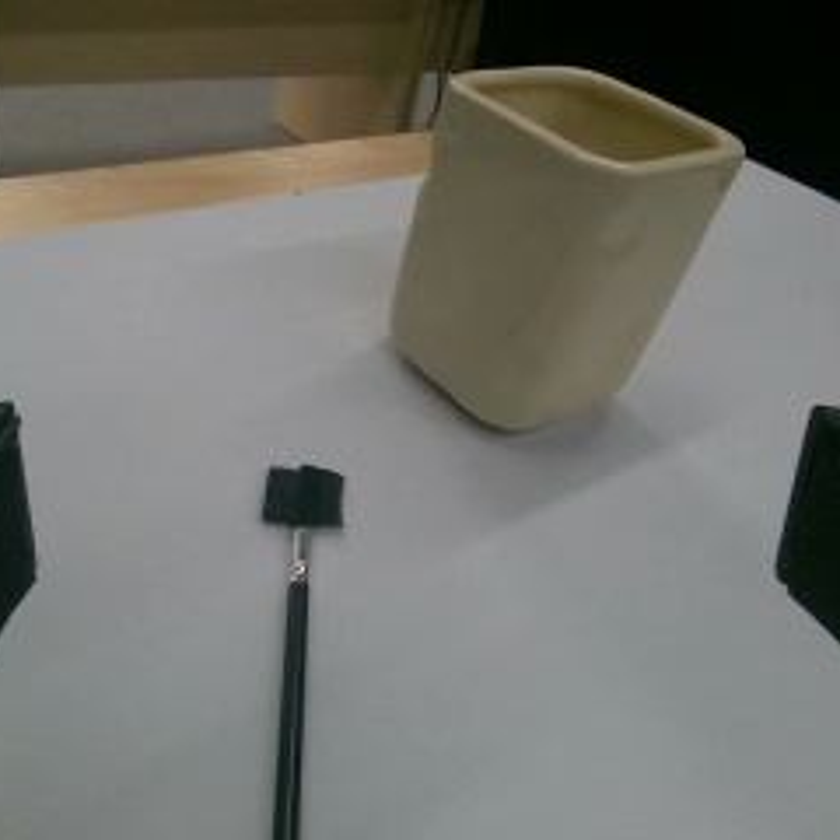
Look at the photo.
- In this image, which is closer: the cup or the brush?
- The brush
- Judging by the image, how wide do you think the cup is?
- 9.7 cm
